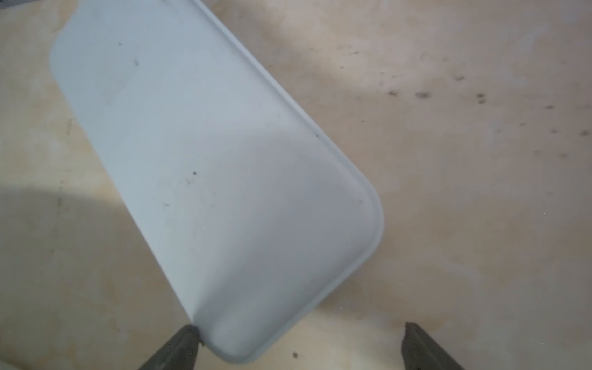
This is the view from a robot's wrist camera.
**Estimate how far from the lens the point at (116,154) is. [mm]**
~117 millimeters.

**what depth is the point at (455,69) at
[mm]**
~103 millimeters.

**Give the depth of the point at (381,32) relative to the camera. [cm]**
~11.6 centimeters.

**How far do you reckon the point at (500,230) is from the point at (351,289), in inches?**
~2.5 inches.

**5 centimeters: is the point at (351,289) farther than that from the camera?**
Yes.

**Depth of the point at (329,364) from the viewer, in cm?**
~10.3 centimeters.

